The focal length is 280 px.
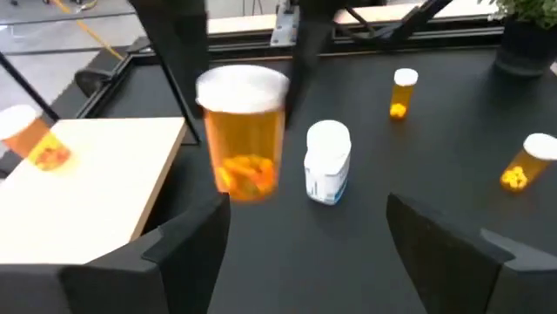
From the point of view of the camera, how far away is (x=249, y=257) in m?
0.285

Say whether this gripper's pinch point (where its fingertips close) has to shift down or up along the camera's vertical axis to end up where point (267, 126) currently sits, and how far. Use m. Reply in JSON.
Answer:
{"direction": "up", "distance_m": 0.035}

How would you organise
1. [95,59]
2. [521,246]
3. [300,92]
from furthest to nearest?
[95,59], [300,92], [521,246]

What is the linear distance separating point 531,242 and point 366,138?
0.193m

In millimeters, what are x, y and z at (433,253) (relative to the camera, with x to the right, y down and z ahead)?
(42, 26, 77)

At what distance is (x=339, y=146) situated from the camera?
0.862ft

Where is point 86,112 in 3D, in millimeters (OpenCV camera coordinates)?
(-315, -76, 453)

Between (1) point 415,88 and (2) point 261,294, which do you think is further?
(1) point 415,88

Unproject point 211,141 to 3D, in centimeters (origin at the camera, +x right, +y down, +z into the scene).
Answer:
(-3.7, -1.0, 14.9)

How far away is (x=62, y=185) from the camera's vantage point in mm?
317

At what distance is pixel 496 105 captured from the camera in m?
0.374

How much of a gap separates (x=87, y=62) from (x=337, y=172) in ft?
9.790

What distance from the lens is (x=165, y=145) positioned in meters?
0.339

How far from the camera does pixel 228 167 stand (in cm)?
15.1

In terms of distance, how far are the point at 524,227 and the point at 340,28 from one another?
400 millimetres

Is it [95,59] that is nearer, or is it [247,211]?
[247,211]

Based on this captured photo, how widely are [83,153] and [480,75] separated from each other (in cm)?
56.2

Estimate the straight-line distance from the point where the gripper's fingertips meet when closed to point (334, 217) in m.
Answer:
0.202

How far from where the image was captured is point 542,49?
36.3cm

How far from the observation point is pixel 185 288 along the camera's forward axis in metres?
0.072

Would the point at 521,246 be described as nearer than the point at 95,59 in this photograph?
Yes

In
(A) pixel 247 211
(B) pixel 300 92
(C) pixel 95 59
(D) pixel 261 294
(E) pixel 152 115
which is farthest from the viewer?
(C) pixel 95 59

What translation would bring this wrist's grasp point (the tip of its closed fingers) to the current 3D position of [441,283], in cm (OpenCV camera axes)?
(3.3, 1.4, -3.5)

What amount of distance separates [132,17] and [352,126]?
3435 millimetres

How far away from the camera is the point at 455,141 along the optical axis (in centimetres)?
34.6

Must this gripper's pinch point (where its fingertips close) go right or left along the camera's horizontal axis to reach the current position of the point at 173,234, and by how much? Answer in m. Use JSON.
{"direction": "left", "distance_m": 0.038}

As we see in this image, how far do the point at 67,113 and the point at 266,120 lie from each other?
1.719ft
